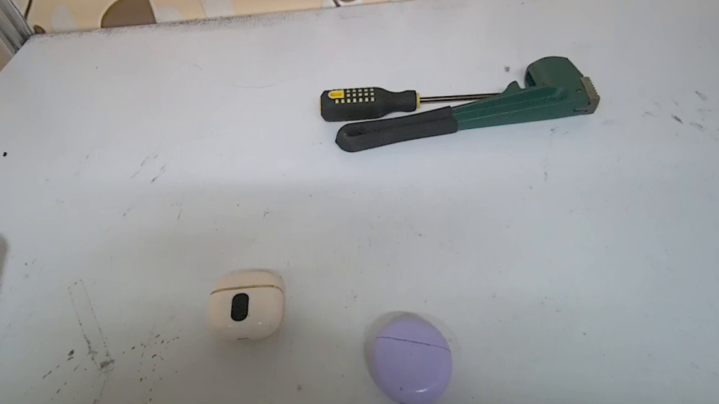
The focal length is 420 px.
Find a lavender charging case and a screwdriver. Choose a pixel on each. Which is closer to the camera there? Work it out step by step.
Lavender charging case: at (410, 357), depth ≈ 25.4 cm
Screwdriver: at (365, 104), depth ≈ 38.9 cm
Compare the depths: 25.4 < 38.9
Closer to the camera: lavender charging case
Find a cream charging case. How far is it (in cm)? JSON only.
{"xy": [247, 306], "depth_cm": 28.7}
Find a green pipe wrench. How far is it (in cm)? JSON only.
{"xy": [520, 106], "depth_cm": 36.5}
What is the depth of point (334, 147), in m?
0.396
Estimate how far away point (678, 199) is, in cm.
30.8
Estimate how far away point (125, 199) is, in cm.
40.2
